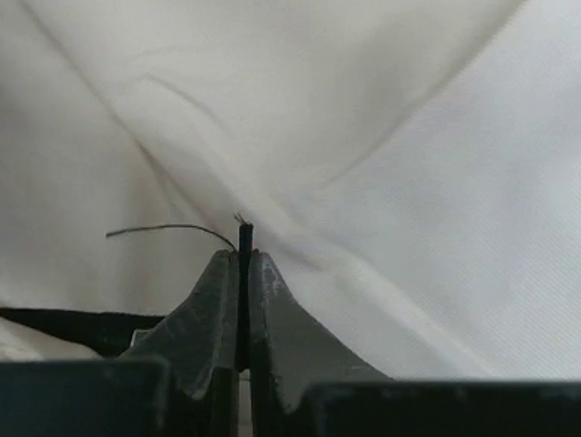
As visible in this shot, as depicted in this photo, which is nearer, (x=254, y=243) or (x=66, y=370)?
(x=66, y=370)

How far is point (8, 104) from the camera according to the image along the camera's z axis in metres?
0.17

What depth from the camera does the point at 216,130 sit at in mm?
157

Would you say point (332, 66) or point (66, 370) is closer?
point (66, 370)

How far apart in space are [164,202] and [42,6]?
6.8 centimetres

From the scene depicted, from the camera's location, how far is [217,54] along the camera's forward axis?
0.16 m

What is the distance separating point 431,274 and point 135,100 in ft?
0.31

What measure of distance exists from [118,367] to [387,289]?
127mm

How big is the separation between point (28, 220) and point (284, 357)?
0.11 meters

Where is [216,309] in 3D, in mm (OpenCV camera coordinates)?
(-13, 16, 102)

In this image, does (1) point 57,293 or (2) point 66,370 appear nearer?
(2) point 66,370

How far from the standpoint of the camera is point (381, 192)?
0.498ft

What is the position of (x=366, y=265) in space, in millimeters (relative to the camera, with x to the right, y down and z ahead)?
(20, 12, 156)

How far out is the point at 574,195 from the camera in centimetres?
15.7

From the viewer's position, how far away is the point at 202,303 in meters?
0.11

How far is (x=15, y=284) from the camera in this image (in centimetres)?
16.4

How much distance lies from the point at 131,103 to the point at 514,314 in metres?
0.12

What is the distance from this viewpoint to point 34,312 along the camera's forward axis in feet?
0.54

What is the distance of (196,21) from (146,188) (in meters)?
0.05

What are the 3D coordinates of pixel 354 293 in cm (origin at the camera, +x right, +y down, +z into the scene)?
(1.7, 2.0, 15.6)

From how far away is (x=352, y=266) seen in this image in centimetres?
15.5
